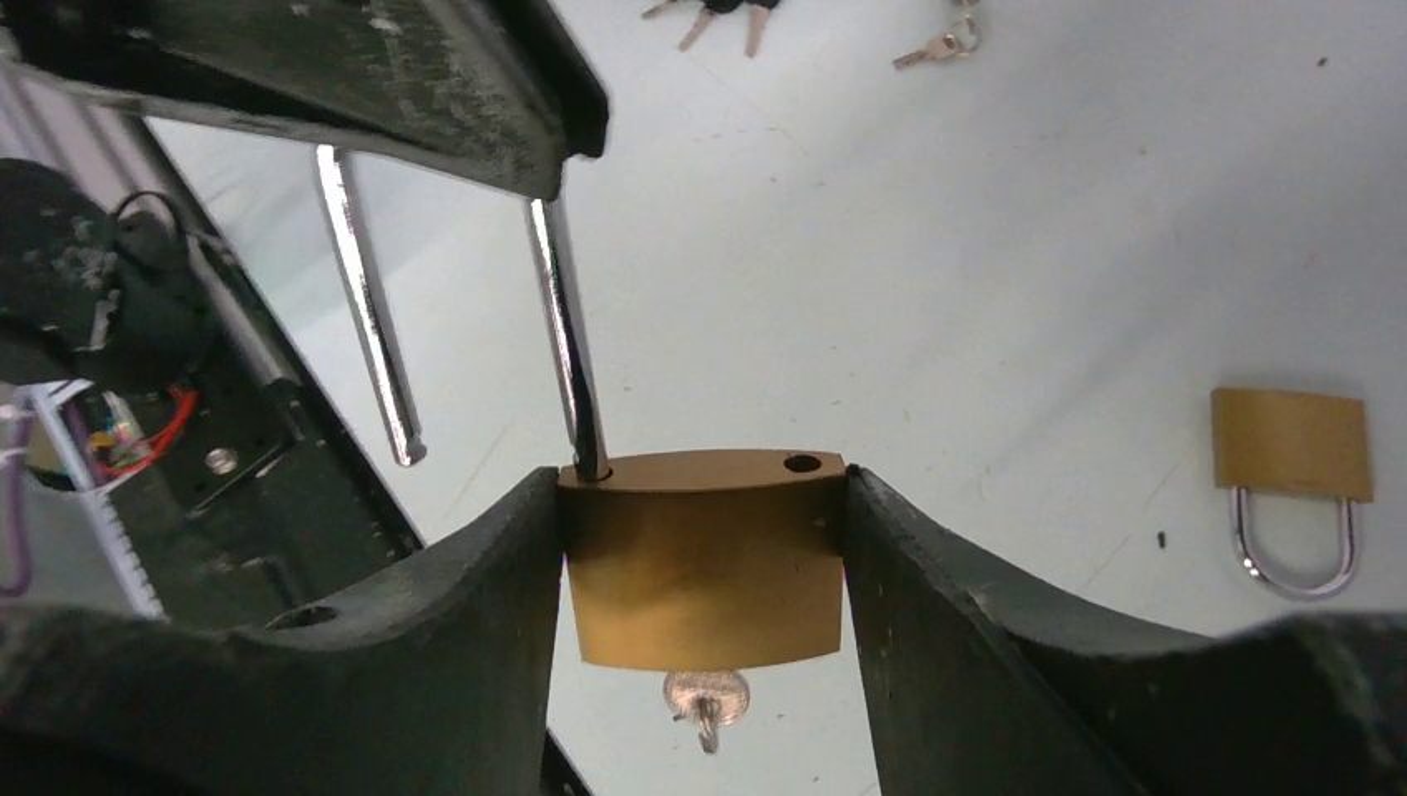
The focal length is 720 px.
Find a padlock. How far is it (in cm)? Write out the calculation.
Pixel: (1286, 435)
Opposite edges: (1289, 391), (1300, 597)
Size in the image = sqrt((1300 - 1289)^2 + (597 - 391)^2) = 206 px
Real size: about 9.8 cm
Depth = focal length * real size / size in the image = 720 * 9.8 / 206 = 34.3 cm
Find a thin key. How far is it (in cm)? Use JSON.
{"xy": [939, 48], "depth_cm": 43.4}
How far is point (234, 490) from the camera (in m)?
0.395
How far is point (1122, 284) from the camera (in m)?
0.386
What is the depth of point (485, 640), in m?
0.086
